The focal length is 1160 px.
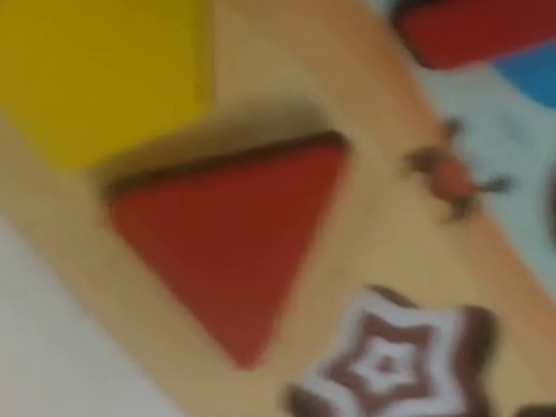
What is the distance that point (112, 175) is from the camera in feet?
0.599

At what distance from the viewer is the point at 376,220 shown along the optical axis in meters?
0.189

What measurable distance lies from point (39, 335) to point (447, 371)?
0.068m

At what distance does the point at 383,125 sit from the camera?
0.610ft

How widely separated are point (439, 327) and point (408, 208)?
21 millimetres

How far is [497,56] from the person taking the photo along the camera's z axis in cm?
18.1

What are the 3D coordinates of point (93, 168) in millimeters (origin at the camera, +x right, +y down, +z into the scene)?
(-29, -6, 182)

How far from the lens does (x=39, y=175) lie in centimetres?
18.2

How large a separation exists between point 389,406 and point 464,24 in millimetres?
63

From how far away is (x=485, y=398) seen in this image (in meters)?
0.196

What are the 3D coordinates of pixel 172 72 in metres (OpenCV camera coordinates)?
(-0.016, -0.021, 0.177)

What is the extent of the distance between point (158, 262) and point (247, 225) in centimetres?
1.5

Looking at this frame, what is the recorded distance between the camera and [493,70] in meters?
0.186

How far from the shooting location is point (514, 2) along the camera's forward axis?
0.179 meters

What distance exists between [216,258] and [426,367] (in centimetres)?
4.0

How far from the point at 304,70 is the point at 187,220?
0.097 ft

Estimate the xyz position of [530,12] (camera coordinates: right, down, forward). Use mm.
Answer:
(37, -29, 180)

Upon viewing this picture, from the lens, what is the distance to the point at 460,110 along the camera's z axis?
0.613ft
